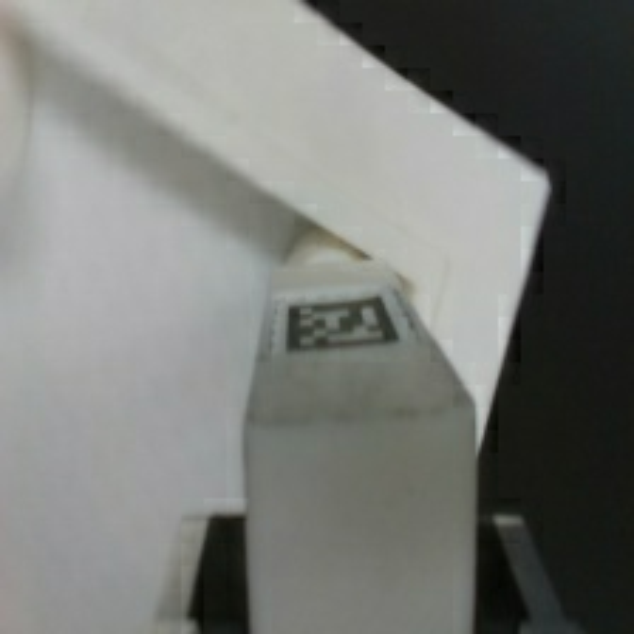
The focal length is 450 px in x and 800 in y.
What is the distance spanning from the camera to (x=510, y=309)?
4.79 inches

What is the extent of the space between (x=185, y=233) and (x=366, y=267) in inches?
2.41

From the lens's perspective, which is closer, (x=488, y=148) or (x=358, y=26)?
(x=488, y=148)

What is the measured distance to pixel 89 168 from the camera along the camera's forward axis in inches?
5.60

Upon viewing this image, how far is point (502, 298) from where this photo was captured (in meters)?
0.12

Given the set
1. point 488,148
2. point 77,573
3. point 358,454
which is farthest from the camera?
point 77,573

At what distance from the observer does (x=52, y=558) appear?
162 mm

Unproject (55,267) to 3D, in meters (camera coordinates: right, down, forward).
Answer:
(-0.087, -0.008, 0.147)

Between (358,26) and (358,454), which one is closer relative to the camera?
(358,454)

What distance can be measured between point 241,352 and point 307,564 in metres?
0.09

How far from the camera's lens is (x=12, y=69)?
12.9 cm

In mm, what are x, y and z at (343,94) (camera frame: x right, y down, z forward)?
(6, -31, 114)

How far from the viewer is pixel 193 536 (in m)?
0.08

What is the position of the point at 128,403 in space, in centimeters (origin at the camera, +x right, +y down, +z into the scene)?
(-6.6, 1.8, 15.3)

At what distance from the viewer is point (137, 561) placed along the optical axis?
16.2 cm

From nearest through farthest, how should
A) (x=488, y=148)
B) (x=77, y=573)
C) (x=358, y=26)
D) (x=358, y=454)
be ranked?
(x=358, y=454)
(x=488, y=148)
(x=358, y=26)
(x=77, y=573)

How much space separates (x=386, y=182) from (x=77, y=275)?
0.335 feet

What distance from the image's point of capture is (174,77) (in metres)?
0.11

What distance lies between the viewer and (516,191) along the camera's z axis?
4.63 inches

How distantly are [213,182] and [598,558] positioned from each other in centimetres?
15.6

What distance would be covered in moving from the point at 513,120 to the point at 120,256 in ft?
0.42

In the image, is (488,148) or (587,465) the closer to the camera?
(488,148)

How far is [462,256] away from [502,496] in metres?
0.07
